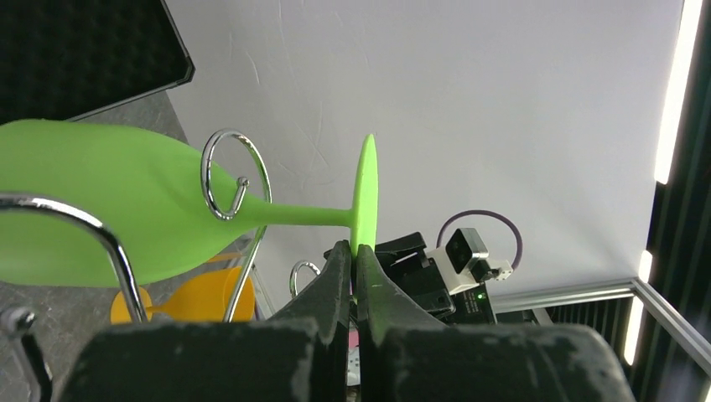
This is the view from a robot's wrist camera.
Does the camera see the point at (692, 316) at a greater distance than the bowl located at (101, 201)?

Yes.

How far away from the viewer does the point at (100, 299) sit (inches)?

~18.1 in.

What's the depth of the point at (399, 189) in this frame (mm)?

~793 mm.

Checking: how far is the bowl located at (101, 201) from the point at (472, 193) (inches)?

~29.2 in.

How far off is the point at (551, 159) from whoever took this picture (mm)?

~748 mm.

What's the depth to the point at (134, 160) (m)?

~0.135 m.

